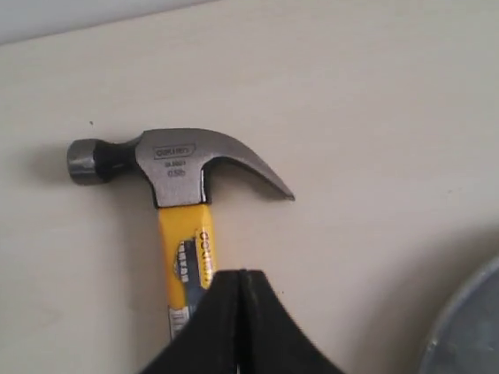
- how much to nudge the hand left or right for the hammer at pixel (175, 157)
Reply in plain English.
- 30 millimetres to the left to line up with the hammer at pixel (175, 157).
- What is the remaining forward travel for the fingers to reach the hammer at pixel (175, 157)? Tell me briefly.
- 91 millimetres or so.
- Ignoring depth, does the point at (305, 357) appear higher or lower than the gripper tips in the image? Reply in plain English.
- The point at (305, 357) is lower in the image.
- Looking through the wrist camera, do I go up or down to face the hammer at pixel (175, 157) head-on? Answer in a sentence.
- Go up.
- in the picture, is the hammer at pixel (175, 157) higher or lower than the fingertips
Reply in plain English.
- In the picture, the hammer at pixel (175, 157) appears higher than the fingertips.
